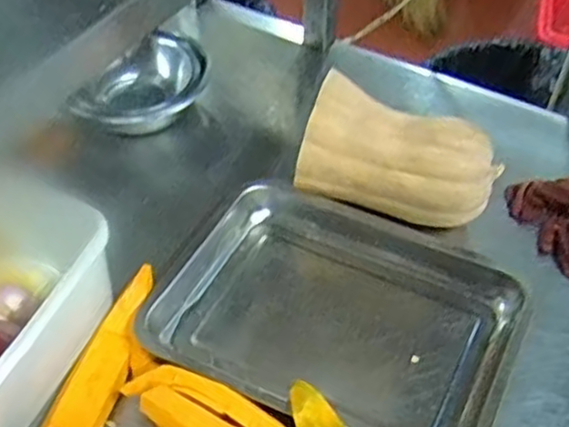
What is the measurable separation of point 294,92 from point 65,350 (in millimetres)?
544

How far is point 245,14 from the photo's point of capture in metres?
1.17

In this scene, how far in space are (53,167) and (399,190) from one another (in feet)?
1.59

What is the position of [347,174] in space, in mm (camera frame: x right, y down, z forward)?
(71, -41, 770)

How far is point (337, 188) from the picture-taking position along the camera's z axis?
78.7 centimetres

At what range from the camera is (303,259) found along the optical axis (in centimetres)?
78.1

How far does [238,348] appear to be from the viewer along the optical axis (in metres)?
0.69

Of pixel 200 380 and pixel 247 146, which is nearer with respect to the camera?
pixel 200 380

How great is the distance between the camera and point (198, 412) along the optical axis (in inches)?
22.70

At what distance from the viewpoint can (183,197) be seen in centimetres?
97.9

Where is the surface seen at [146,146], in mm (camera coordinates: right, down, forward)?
(-193, -90, 970)

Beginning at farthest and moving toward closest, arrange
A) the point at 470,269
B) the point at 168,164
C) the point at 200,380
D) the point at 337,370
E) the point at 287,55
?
1. the point at 287,55
2. the point at 168,164
3. the point at 470,269
4. the point at 337,370
5. the point at 200,380

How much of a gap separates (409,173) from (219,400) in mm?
329

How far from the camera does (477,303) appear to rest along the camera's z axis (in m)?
0.73

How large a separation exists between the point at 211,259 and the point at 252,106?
630mm

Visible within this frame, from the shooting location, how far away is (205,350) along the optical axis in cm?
68.4

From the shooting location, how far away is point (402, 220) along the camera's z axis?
2.605 feet

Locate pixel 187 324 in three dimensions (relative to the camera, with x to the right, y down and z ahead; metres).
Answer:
(-0.101, 0.118, 0.699)

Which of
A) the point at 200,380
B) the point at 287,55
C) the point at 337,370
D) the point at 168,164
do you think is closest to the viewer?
the point at 200,380

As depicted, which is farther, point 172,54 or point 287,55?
point 287,55

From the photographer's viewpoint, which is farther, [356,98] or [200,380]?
[356,98]

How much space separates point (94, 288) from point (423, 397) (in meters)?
0.35

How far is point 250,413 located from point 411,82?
66.9 centimetres
